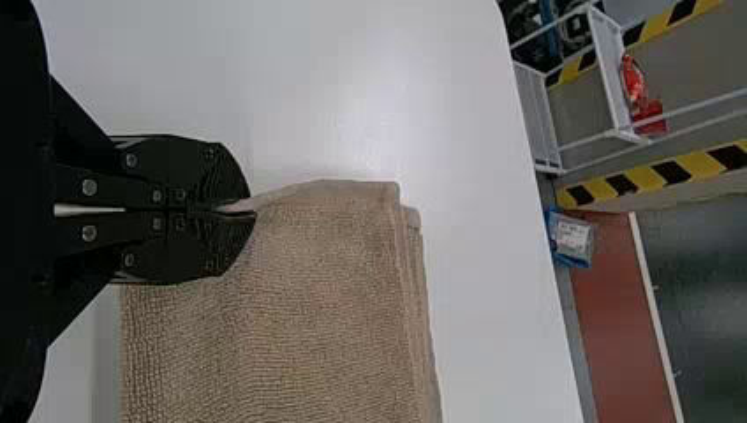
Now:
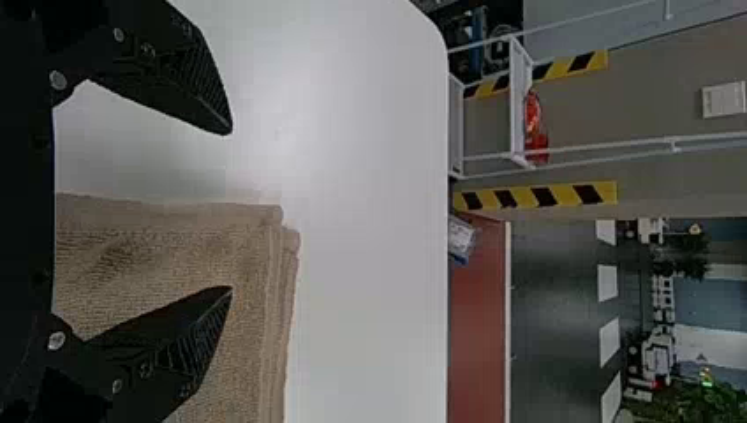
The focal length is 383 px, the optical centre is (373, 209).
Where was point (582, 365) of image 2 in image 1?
out of view
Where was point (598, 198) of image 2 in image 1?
[745, 159]
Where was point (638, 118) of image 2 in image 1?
out of view
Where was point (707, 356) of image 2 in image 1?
out of view
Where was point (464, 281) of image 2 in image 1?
[591, 286]
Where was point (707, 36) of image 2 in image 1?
out of view
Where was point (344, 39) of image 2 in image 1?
[373, 2]
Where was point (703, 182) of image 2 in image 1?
out of view
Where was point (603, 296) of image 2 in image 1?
out of view
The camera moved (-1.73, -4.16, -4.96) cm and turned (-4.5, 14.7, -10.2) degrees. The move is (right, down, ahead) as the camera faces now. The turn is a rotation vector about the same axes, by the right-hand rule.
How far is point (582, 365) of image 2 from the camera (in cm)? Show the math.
In image 1: out of view, so can't triangulate
Depth ≈ 470.6 cm
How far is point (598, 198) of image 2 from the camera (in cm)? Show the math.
In image 1: (745, 159)
Lens distortion: small
With the camera's turn undone = (745, 159) rotated by (4.5, -14.7, 10.2) degrees = (596, 188)
Disparity in y = 188 - 198 = -10 px
Pixels from centre = 188 - 209 = -21 px
Depth = (focal length × move down - pixels from centre × move ahead) / disparity = (383 × (-4.16) - (-21) × (-4.96)) / (-10) = (-1593.28 - 104.16) / (-10) = -1697.44 / (-10) = 169.7 cm
